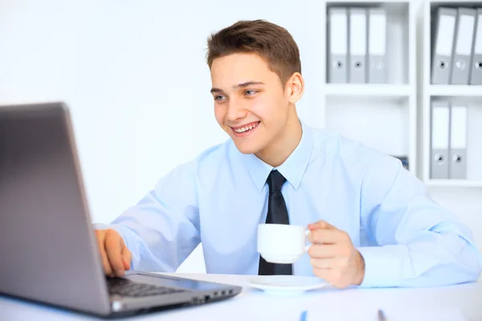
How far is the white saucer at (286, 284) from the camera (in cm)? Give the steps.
Edge pixels: (247, 284), (327, 284)
Real size ≈ 14.2 cm
Size in the image = 327 − 247 = 80 px
Focal length ≈ 550 px
Distance = focal length × real size / size in the image = 550 × 14.2 / 80 = 97.6 cm
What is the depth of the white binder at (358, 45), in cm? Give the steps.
Edge pixels: (358, 8), (357, 83)
Real size ≈ 34.8 cm
Size in the image = √((358 − 357)² + (83 − 8)²) = 75 px
Distance = focal length × real size / size in the image = 550 × 34.8 / 75 = 255.2 cm
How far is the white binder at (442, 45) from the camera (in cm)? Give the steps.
Edge pixels: (447, 8), (439, 84)
Real size ≈ 35.8 cm
Size in the image = √((447 − 439)² + (84 − 8)²) = 76 px
Distance = focal length × real size / size in the image = 550 × 35.8 / 76 = 259.1 cm
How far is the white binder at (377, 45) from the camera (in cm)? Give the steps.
Edge pixels: (377, 8), (376, 83)
Real size ≈ 34.8 cm
Size in the image = √((377 − 376)² + (83 − 8)²) = 75 px
Distance = focal length × real size / size in the image = 550 × 34.8 / 75 = 255.2 cm
